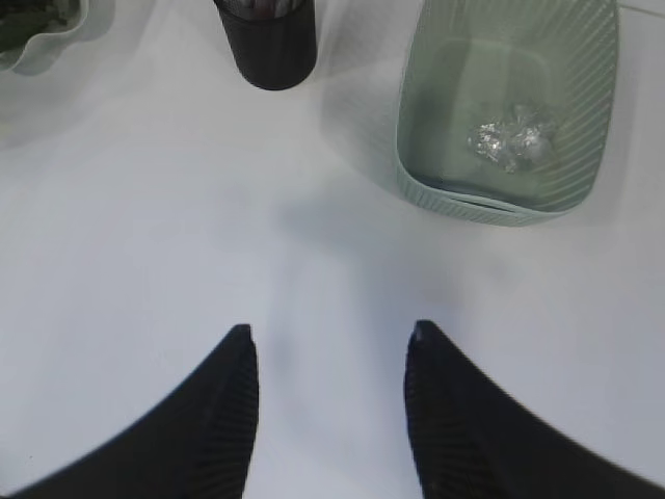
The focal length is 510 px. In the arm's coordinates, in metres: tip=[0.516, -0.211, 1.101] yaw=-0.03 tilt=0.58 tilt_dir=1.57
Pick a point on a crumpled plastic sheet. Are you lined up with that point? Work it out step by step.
Crumpled plastic sheet: at (509, 136)
Going straight down, the gripper lands at: (331, 316)
Gap right in the image: about 0.162 m
Gap up in the image: about 0.157 m
Image right, in the arm's axes = (cos(yaw), sin(yaw)) = (cos(-0.03), sin(-0.03)) = (1.000, -0.030)
Image up, in the arm's axes = (-sin(yaw), cos(yaw)) = (0.030, 1.000)
Move = gap right * image right + gap up * image up = 0.162 * (1.000, -0.030) + 0.157 * (0.030, 1.000) = (0.167, 0.152) m
Target = tip + move = (0.516, -0.211) + (0.167, 0.152) = (0.683, -0.059) m
Length of the move = sqrt(0.167^2 + 0.152^2) = 0.226 m
Lined up (within 0.02 m)? 0.226 >= 0.02, so no
